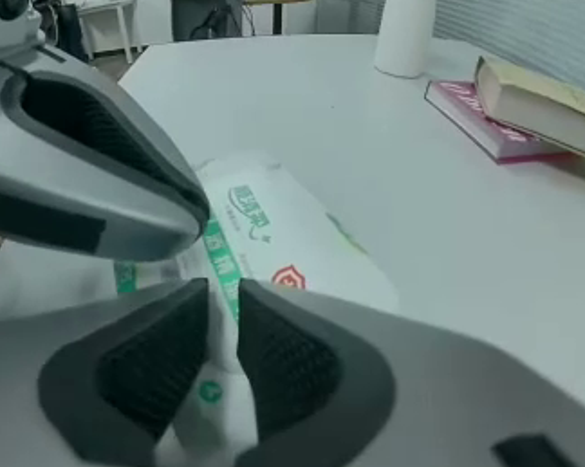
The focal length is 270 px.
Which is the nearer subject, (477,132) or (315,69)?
(477,132)

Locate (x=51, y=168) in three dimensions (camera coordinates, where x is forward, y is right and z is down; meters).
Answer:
(0.056, -0.067, -0.014)

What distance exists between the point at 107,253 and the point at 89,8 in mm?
3724

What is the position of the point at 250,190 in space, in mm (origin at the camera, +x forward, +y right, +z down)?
(159, -24, -25)

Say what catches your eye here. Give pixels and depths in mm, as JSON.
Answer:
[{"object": "wipes pack", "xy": [282, 226], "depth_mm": 148}]

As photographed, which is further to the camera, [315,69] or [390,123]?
[315,69]

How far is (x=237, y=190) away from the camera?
157 mm

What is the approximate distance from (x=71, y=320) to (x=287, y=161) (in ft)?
0.73

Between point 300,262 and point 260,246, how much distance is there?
2.1 centimetres

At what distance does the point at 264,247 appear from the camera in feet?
0.45

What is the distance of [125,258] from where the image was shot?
83 mm

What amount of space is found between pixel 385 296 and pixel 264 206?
7.8cm

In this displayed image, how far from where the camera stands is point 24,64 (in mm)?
58

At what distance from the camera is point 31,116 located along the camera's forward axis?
0.07 m

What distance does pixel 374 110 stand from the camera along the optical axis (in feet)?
1.11

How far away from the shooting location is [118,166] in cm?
7.7

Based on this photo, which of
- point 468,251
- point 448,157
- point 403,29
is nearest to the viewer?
point 468,251

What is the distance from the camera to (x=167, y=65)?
42.6cm
